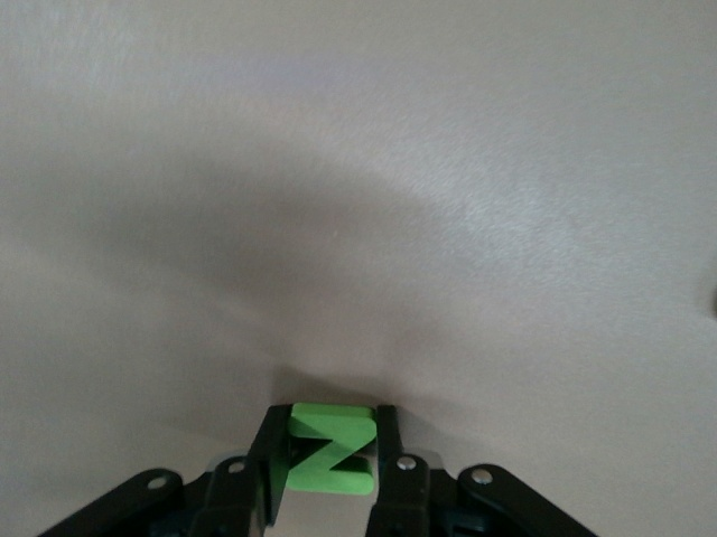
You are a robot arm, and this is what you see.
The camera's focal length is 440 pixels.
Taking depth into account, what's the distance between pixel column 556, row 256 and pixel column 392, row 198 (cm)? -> 5.9
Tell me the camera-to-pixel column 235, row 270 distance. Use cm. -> 14.7
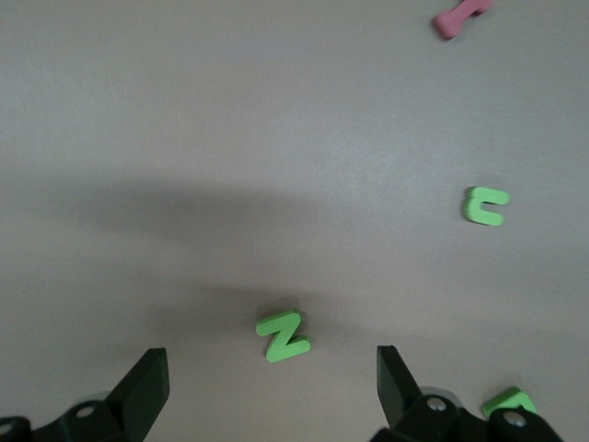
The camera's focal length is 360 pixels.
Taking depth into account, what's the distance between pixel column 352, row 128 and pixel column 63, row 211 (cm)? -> 20.3
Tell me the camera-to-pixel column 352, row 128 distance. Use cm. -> 23.4
